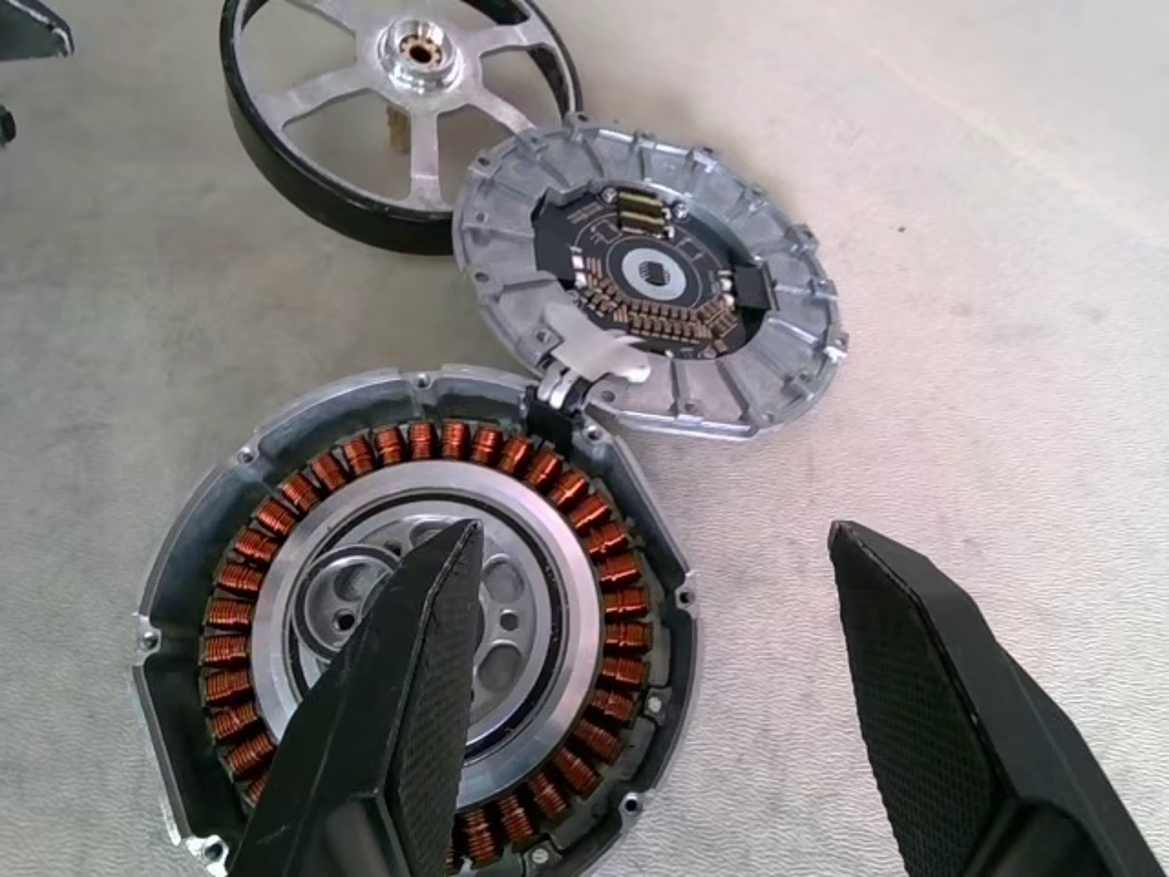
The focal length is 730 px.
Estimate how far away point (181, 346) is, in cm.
16.3
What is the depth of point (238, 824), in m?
0.107
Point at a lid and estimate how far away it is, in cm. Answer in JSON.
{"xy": [640, 274], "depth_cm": 16.2}
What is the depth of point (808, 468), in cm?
16.1
